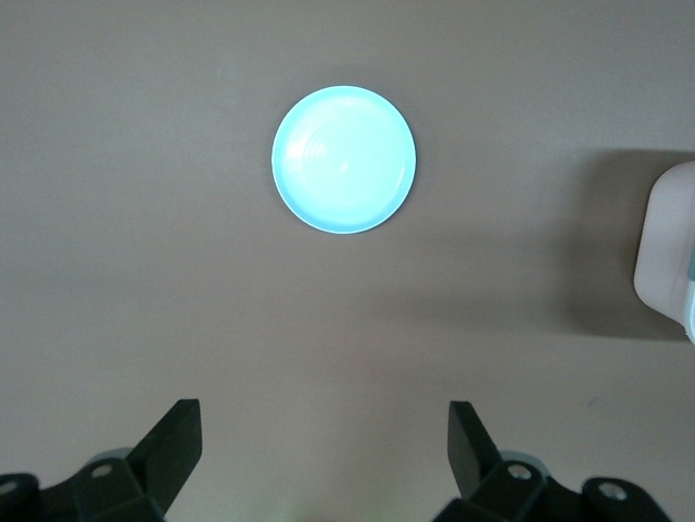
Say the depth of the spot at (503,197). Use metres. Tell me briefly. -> In this image, the depth of the spot at (503,197) is roughly 0.56 m.
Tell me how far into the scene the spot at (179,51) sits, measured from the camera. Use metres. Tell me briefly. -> The camera sees the spot at (179,51) at a depth of 0.54 m.
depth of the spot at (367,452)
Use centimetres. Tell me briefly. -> Along the camera's viewing axis, the spot at (367,452) is 64 cm out.
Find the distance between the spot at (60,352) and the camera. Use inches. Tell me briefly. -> From where the picture was taken, the spot at (60,352) is about 25 in away.
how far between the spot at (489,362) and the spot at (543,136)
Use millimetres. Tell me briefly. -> Measured in 3D, the distance from the spot at (489,362) to the spot at (543,136) is 319 mm.
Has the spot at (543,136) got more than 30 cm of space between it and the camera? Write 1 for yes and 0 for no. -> 1
